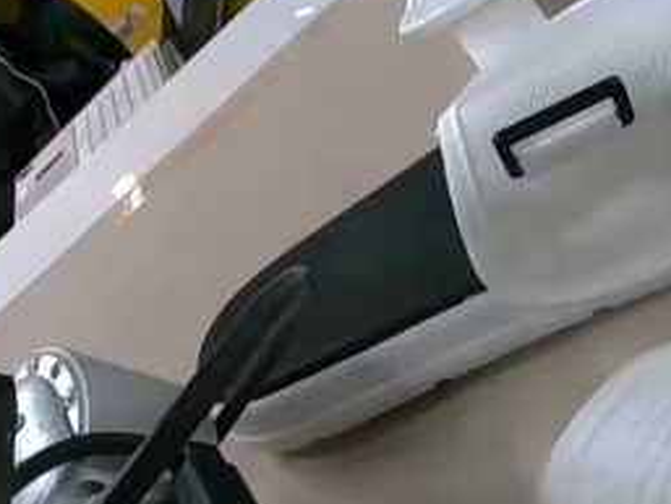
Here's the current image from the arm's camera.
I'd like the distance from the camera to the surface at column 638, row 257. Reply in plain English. I'd say 10.2 inches.
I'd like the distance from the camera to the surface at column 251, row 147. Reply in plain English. I'd say 19.3 inches.
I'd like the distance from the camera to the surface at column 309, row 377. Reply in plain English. I'd say 12.0 inches.
